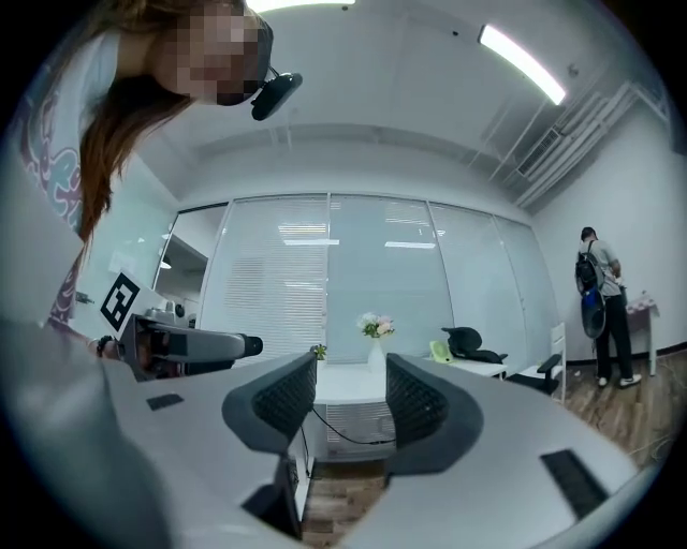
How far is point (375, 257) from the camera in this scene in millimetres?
1359

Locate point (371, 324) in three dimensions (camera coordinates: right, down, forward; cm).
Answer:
(13.4, 24.1, 83.0)

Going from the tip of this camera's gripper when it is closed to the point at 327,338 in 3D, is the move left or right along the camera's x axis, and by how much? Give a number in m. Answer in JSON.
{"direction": "left", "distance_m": 0.128}

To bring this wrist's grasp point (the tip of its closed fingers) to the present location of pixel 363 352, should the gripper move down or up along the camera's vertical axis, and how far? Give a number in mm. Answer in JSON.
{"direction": "down", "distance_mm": 485}

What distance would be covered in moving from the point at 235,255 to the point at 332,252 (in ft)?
2.907

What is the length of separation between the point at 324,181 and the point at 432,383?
1.904 meters

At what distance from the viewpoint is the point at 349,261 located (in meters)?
1.332

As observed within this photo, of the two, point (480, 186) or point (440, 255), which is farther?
point (480, 186)

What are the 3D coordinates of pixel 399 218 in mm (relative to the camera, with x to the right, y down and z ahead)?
(535, -609, 1522)

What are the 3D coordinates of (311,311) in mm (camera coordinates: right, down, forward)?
(-259, 245, 1179)

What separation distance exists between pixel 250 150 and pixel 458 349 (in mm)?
3249

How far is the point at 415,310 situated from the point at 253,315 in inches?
50.71

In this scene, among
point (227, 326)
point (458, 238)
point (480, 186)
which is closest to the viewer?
point (227, 326)

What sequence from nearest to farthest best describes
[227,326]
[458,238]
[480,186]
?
1. [227,326]
2. [458,238]
3. [480,186]

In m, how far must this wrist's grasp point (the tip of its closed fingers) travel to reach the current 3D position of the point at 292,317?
1.146

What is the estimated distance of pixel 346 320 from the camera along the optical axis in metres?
1.182

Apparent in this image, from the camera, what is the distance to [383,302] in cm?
124.6

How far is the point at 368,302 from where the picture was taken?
123.6 cm

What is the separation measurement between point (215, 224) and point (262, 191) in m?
0.627

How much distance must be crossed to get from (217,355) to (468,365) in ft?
3.668

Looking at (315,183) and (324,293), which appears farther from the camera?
(315,183)

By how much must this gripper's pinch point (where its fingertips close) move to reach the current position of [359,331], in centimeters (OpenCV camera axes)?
(10.0, 34.2, 105.7)

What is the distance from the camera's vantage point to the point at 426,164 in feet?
6.060

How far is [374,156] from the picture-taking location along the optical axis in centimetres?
180.3

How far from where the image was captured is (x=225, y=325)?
3.582 feet

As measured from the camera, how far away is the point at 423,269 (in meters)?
1.360

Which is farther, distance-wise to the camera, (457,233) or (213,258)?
(457,233)
